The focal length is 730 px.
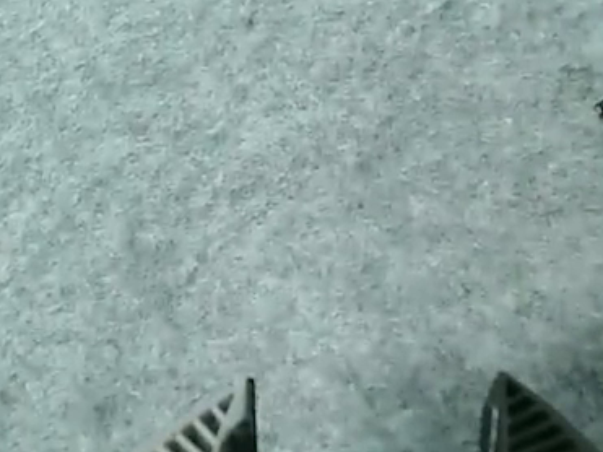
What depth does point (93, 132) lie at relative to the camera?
255 millimetres

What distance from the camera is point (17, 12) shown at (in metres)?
0.302

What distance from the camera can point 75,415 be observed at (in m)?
0.203

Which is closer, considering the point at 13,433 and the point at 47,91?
the point at 13,433

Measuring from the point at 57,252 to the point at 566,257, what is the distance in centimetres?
15.2

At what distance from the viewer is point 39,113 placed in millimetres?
269

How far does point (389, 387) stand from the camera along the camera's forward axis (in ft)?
0.587

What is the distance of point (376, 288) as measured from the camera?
193 millimetres

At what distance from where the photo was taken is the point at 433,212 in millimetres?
200

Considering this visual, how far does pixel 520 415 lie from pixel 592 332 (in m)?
0.072

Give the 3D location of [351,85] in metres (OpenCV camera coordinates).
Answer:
(0.016, -0.044, 0.231)

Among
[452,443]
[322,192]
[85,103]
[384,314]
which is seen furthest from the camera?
[85,103]

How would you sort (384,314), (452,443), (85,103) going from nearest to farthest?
(452,443) < (384,314) < (85,103)

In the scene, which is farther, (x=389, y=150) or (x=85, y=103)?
(x=85, y=103)

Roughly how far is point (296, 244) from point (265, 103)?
5.4 centimetres

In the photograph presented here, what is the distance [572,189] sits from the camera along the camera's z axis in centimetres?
19.1

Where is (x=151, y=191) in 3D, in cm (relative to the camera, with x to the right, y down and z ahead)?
(-4.7, -1.1, 23.4)

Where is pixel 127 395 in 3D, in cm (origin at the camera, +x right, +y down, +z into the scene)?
(-4.8, 4.7, 20.0)

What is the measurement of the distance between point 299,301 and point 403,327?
0.099 ft

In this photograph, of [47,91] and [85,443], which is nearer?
[85,443]

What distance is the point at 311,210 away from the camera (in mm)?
212

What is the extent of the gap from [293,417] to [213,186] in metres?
0.079

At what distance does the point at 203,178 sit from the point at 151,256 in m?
0.029
